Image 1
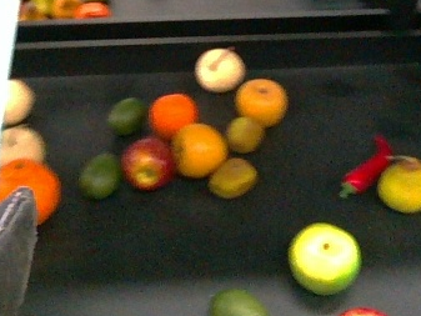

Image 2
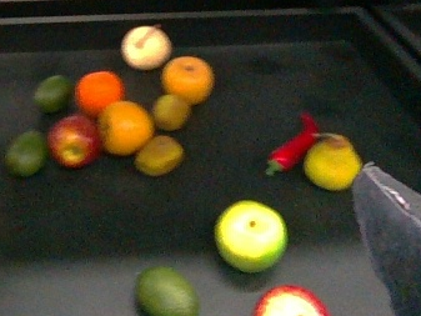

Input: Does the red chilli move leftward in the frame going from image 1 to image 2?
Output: yes
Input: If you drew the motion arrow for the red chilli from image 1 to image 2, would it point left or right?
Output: left
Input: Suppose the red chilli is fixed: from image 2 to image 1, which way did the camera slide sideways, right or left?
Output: left
